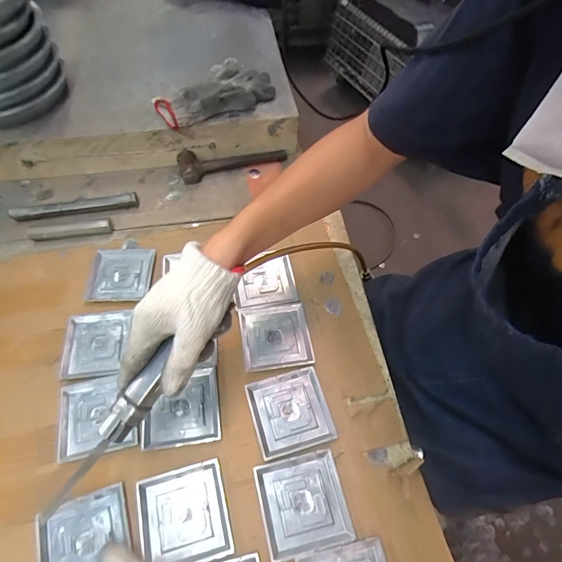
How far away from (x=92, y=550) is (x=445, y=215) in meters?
1.503

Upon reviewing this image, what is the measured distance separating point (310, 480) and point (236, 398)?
12.4 cm

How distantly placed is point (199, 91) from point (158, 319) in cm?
48.2

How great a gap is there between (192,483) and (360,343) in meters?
0.266

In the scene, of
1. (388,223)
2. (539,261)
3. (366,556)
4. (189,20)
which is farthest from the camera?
(388,223)

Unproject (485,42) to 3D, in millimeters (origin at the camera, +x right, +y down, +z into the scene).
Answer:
(147, -171, 273)

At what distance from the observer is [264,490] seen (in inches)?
14.40

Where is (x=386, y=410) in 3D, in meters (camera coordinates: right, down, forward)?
(0.128, 0.159, 0.419)

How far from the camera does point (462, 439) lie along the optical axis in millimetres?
413

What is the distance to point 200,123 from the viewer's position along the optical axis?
1.950ft

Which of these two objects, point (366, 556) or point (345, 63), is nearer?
point (366, 556)

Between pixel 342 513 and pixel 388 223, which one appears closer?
pixel 342 513

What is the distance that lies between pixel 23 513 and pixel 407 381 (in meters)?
0.467

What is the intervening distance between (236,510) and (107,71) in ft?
2.881

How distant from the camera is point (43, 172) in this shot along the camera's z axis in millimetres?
624

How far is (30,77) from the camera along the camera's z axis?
1.919 feet

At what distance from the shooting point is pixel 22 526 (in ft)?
1.130

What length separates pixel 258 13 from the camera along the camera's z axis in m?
0.758

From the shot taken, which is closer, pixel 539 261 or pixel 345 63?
pixel 539 261

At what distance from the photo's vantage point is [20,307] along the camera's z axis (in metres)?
0.483

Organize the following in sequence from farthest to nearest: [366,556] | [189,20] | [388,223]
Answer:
[388,223]
[189,20]
[366,556]

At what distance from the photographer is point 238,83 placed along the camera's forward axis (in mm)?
608

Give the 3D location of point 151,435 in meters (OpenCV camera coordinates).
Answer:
(-0.152, 0.181, 0.391)
